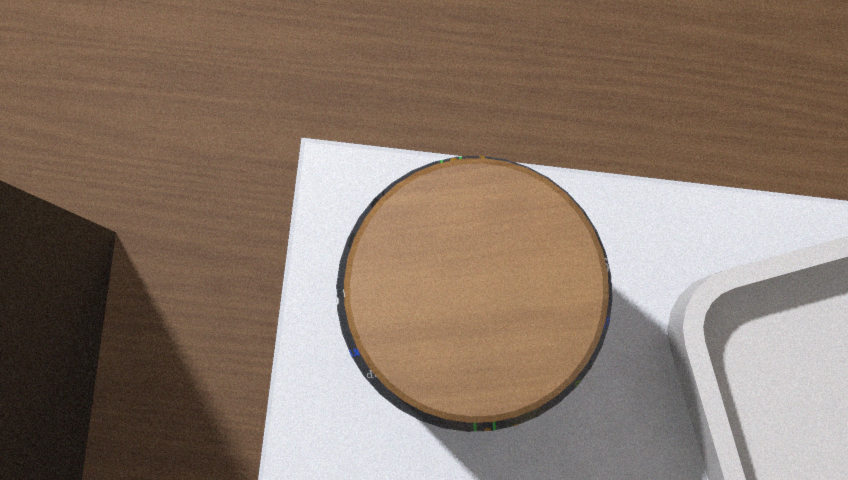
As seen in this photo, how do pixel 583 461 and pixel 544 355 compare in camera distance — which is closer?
pixel 544 355

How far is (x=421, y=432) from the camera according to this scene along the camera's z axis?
555 millimetres

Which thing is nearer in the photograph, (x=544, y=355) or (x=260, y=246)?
(x=544, y=355)

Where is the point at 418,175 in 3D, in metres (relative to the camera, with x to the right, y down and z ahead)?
(-0.002, -0.020, 0.432)

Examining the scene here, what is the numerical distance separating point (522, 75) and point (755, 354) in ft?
2.745

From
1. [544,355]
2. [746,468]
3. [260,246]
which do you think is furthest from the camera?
[260,246]

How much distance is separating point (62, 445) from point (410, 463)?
0.762 m

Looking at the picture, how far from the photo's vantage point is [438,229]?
1.411 ft

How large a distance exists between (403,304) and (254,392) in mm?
930

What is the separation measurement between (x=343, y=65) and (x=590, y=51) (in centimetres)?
24.3

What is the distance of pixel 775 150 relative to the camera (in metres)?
1.357

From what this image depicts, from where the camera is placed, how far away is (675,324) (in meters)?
0.541

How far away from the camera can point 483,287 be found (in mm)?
428

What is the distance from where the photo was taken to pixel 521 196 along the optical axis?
43.1cm

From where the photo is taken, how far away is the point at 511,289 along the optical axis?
428 millimetres

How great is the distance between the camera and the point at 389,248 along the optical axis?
0.430m

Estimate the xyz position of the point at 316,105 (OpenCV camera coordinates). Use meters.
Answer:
(-0.105, -0.132, 1.362)

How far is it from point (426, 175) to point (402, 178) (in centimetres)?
2.1

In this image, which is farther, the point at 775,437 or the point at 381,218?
the point at 775,437

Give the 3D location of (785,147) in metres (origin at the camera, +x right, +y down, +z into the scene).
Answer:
(0.352, -0.090, 1.357)

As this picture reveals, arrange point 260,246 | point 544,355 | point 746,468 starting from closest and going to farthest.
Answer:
point 544,355 < point 746,468 < point 260,246

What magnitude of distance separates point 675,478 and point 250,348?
83.1 cm

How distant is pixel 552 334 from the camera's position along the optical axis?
427 millimetres
